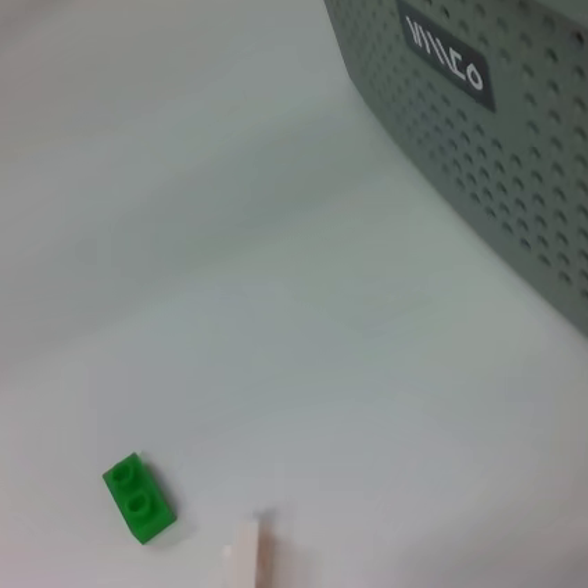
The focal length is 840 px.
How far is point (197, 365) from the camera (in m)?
0.364
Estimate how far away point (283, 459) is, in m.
0.321
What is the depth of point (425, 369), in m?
0.327
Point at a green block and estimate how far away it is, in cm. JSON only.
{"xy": [146, 512], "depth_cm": 31.5}
